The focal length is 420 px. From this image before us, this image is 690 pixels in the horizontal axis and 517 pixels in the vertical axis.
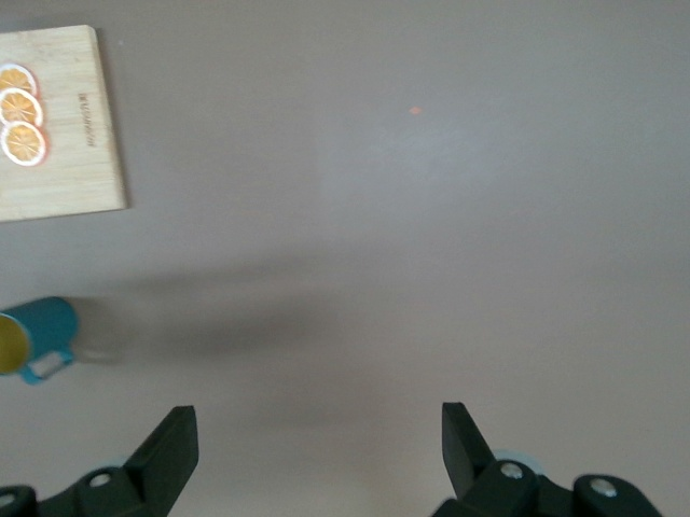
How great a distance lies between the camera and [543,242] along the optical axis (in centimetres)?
57.6

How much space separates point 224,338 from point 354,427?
0.231 metres

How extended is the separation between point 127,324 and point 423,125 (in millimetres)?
504

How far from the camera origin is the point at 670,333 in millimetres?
591

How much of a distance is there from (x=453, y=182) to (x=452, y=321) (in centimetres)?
19.5

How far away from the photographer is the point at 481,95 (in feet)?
1.805

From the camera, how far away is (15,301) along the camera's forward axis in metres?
0.600

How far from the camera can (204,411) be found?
619 millimetres

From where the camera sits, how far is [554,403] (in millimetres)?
608

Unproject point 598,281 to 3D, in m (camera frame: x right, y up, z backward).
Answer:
(0.353, -0.030, -0.583)

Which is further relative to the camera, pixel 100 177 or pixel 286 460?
pixel 286 460

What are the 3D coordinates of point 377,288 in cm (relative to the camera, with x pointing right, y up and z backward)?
(4.2, -3.9, -58.9)

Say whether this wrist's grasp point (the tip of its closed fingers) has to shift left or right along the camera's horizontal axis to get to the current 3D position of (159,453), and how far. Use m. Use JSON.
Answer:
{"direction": "left", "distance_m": 0.043}

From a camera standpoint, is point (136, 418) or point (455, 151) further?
point (136, 418)

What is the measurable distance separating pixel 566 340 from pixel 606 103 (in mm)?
328

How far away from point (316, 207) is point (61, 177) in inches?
13.52

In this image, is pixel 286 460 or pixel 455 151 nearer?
pixel 455 151

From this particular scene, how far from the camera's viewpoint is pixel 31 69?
1.761ft

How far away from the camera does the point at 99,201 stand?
1.839 ft

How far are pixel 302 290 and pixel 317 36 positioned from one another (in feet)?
1.118

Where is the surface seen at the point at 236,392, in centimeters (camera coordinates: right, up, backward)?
(-16.4, -19.6, -61.4)

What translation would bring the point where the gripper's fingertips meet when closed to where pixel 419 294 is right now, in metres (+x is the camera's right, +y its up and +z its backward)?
(0.113, 0.011, -0.426)

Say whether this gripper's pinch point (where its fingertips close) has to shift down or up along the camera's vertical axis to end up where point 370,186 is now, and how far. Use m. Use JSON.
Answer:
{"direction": "up", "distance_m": 0.160}

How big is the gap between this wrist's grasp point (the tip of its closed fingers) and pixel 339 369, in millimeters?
454

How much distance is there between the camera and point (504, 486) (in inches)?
3.87
